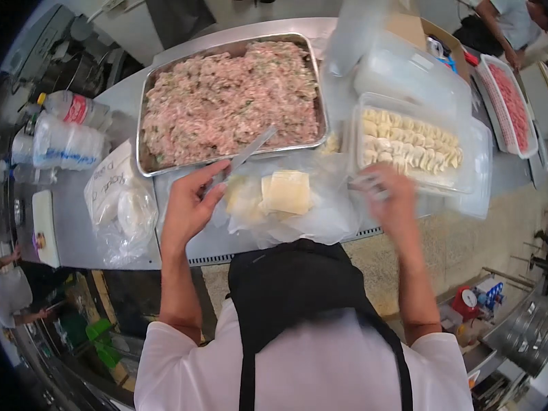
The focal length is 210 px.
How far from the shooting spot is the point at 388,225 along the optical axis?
10.44 inches

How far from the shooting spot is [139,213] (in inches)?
18.09

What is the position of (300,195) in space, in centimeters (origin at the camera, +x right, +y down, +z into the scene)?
(5.6, -2.1, 45.5)

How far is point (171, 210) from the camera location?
0.862ft

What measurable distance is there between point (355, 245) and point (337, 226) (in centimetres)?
102.2

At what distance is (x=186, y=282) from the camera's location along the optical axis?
0.973 feet

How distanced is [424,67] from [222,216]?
69.0cm

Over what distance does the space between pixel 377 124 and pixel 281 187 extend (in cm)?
24.3

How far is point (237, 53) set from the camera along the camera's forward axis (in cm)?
44.6

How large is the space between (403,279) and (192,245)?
19.97 inches

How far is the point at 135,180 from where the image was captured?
0.45m

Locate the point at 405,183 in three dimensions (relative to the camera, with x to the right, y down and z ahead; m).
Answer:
(0.179, -0.031, 0.246)

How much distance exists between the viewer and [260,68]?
44.0 cm

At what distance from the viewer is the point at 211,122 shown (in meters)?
0.45

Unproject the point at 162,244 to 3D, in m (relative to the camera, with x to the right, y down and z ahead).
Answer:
(-0.161, 0.055, 0.268)

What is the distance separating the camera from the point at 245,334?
0.20 meters

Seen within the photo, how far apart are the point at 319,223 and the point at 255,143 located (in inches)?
10.31
